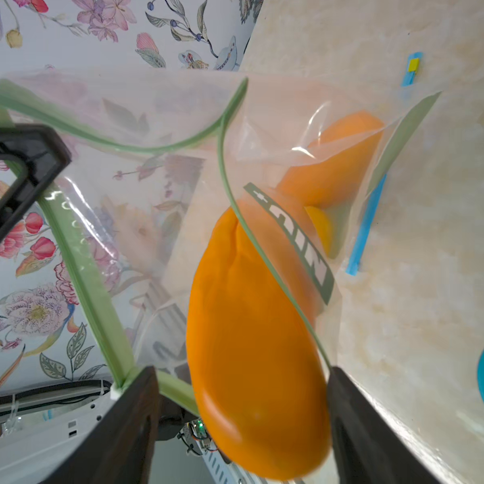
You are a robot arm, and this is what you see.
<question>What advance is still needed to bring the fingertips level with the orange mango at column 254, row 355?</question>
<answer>Roughly 0.6 centimetres.</answer>
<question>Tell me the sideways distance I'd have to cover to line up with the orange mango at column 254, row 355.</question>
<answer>Right 0.2 centimetres.</answer>
